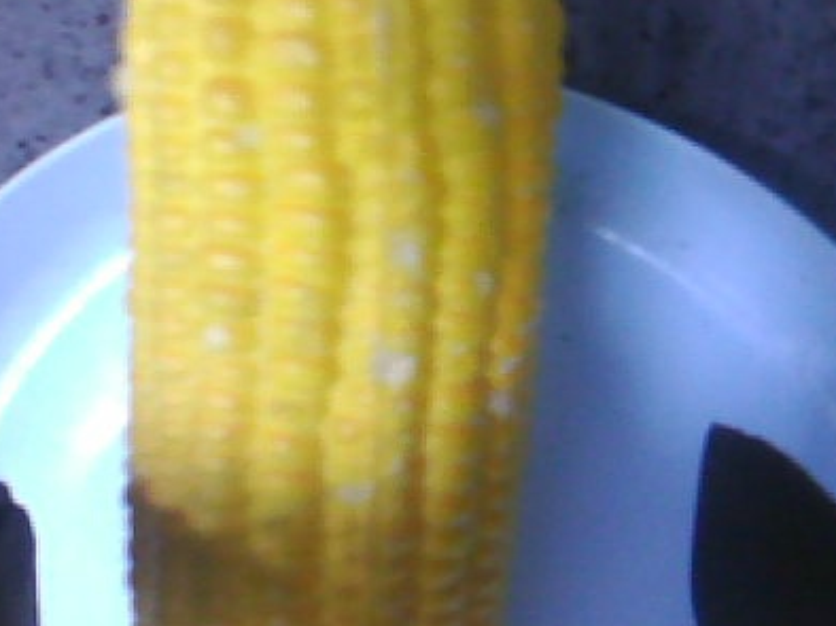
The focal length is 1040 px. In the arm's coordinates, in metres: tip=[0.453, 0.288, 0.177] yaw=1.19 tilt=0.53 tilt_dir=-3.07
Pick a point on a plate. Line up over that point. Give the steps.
Plate: at (701, 308)
Going straight down, the gripper lands at: (378, 550)
Offset right in the image ≈ 0.038 m
Offset up in the image ≈ 0.028 m
Image right, in the arm's axes = (cos(yaw), sin(yaw)) = (cos(1.19), sin(1.19)) = (0.372, 0.928)
Image up, in the arm's axes = (-sin(yaw), cos(yaw)) = (-0.928, 0.372)
Move = offset right × image right + offset up × image up = 0.038 × (0.372, 0.928) + 0.028 × (-0.928, 0.372) = (-0.012, 0.046) m
New position = tip + move = (0.453, 0.288) + (-0.012, 0.046) = (0.441, 0.334) m
Length of the move = √((-0.012)² + 0.046²) = 0.048 m
Lined up before moving (within 0.02 m)? 0.048 ≥ 0.02, so no
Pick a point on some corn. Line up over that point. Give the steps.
Corn: at (342, 81)
Going straight down, the gripper lands at: (378, 550)
Offset right in the image ≈ 0.003 m
Offset up in the image ≈ 0.047 m
Image right, in the arm's axes = (cos(yaw), sin(yaw)) = (cos(1.19), sin(1.19)) = (0.372, 0.928)
Image up, in the arm's axes = (-sin(yaw), cos(yaw)) = (-0.928, 0.372)
Move = offset right × image right + offset up × image up = 0.003 × (0.372, 0.928) + 0.047 × (-0.928, 0.372) = (-0.043, 0.020) m
New position = tip + move = (0.453, 0.288) + (-0.043, 0.020) = (0.410, 0.308) m
Length of the move = √((-0.043)² + 0.020²) = 0.047 m
Lined up before moving (within 0.02 m)? 0.047 ≥ 0.02, so no
